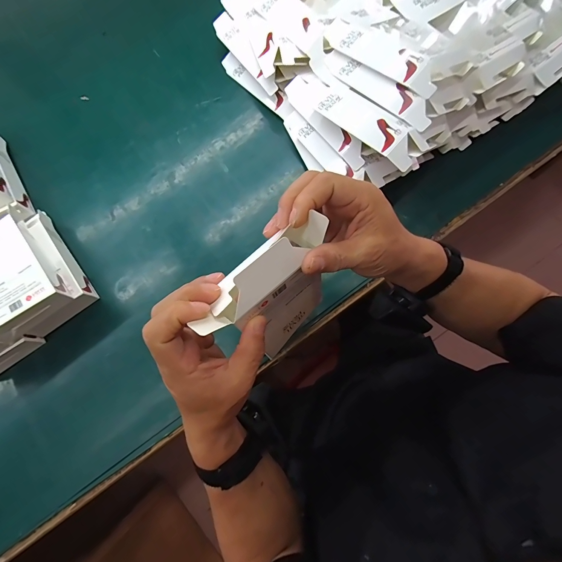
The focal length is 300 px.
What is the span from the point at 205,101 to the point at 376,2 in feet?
1.038

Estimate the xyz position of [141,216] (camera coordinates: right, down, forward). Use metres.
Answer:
(-0.227, -0.104, 0.479)

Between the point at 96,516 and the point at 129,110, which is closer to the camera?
the point at 129,110

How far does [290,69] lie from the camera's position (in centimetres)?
47.4

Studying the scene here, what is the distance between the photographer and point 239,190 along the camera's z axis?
1.593ft

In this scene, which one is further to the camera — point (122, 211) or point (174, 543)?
point (174, 543)

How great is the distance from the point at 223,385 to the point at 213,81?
0.548 metres

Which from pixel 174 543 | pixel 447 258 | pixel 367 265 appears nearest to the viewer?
pixel 367 265

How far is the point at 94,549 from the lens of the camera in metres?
0.673

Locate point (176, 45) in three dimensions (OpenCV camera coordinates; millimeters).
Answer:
(-201, -451, 566)

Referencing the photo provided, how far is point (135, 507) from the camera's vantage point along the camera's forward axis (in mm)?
810

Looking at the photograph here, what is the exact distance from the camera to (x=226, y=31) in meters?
0.521

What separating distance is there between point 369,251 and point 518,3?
0.541 meters

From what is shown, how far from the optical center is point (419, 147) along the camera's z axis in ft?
1.230

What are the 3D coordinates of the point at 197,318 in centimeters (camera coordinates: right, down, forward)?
(-6.2, 2.8, 22.0)

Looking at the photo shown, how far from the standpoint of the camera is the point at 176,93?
1.773ft

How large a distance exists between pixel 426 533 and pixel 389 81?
0.475 metres

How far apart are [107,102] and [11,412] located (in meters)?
0.531

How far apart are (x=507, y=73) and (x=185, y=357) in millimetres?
576

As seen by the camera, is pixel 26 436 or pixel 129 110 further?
pixel 129 110

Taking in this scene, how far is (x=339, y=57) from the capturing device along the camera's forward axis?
42.8cm

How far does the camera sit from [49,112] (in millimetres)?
581

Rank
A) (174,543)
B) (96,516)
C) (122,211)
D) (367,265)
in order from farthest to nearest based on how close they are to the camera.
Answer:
(174,543) > (96,516) > (122,211) > (367,265)
